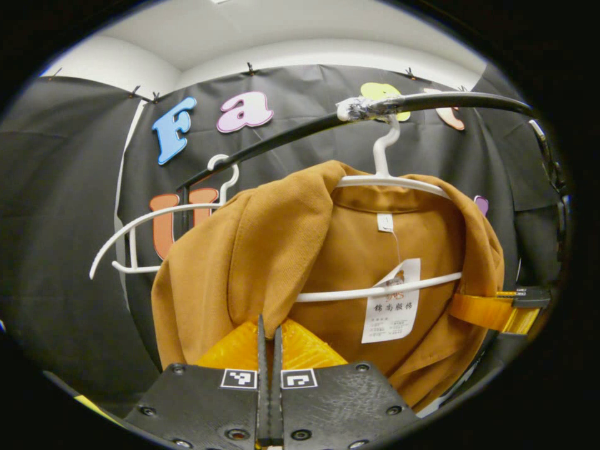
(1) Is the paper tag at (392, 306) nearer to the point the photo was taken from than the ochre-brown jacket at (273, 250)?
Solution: no
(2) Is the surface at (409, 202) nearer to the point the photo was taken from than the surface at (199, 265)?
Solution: no
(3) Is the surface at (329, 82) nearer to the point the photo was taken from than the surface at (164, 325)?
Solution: no
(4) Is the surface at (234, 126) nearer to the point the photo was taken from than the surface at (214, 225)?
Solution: no
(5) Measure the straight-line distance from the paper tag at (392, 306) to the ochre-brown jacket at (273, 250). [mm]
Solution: 118
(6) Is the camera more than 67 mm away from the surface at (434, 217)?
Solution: yes
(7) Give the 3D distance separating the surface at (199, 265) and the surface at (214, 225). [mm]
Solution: 30
